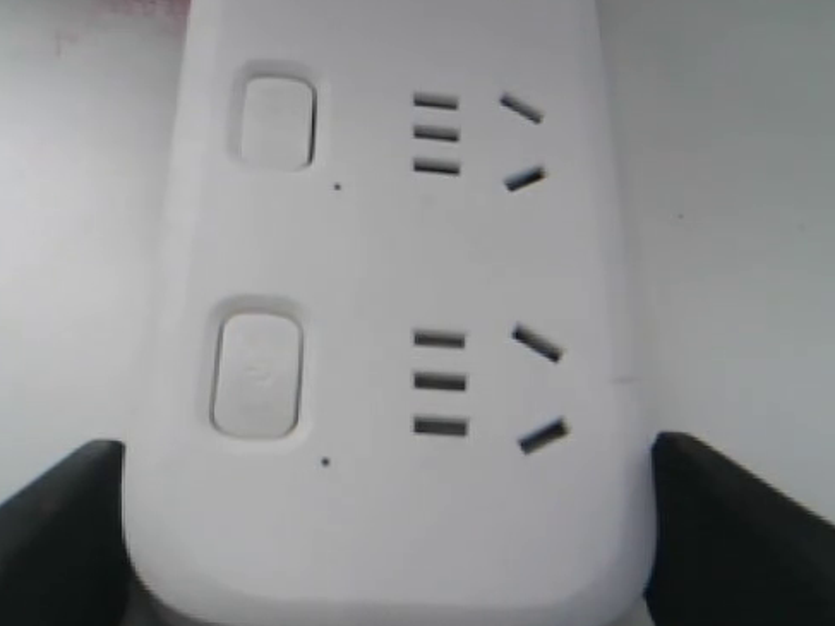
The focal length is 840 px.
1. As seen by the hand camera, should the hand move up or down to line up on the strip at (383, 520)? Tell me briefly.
Looks like up.
